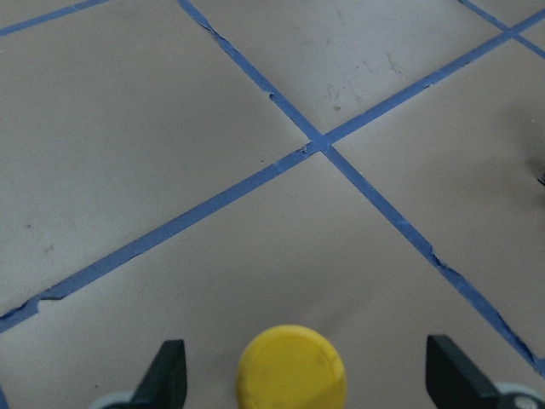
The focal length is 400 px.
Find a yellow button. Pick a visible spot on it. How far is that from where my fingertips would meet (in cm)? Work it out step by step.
Where the fingertips would meet: pixel (303, 347), depth ≈ 16.0 cm
Yellow button: pixel (290, 366), depth ≈ 13.4 cm
Ahead = object depth − fingertip depth = 13.4 − 16.0 = -2.6 cm
Right of the fingertips ≈ -0.6 cm
Down from the fingertips ≈ -0.3 cm
Distance = √(ahead² + right² + down²) = √((-2.6)² + (-0.6)² + (-0.3)²) = 2.7 cm
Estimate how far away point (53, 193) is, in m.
0.253
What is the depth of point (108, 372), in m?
0.202
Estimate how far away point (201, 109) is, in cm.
29.7
